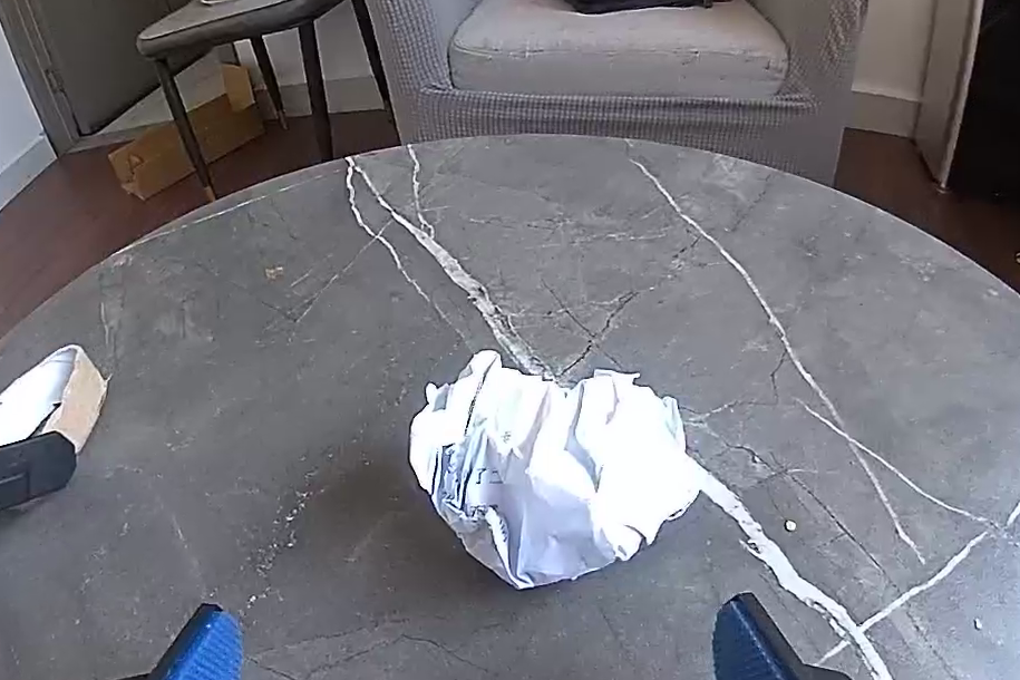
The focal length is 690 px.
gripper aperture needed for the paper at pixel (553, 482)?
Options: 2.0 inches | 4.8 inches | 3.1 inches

2.0 inches

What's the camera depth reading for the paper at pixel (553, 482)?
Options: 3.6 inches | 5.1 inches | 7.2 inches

5.1 inches

